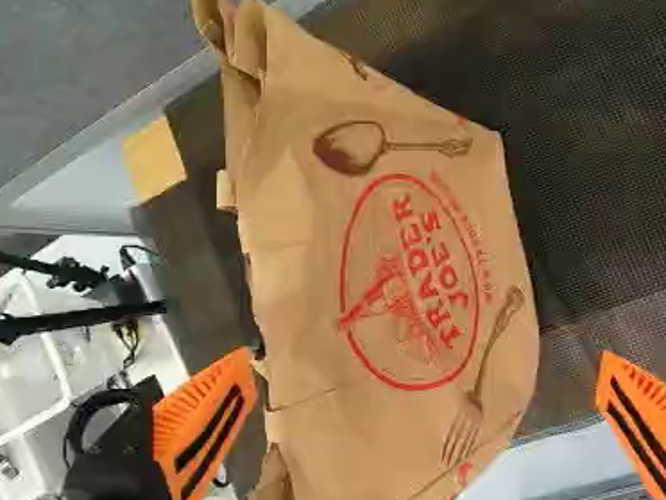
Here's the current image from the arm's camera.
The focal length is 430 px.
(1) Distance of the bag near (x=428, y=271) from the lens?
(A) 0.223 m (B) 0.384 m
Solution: (B) 0.384 m
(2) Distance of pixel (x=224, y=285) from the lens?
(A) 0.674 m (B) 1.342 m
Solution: (A) 0.674 m
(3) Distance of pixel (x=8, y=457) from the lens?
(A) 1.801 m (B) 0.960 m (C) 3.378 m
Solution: (B) 0.960 m
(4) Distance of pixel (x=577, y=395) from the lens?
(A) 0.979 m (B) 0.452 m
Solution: (B) 0.452 m
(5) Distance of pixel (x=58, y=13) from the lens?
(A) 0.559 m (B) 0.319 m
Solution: (A) 0.559 m
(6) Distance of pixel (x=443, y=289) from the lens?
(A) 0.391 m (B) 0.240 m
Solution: (A) 0.391 m
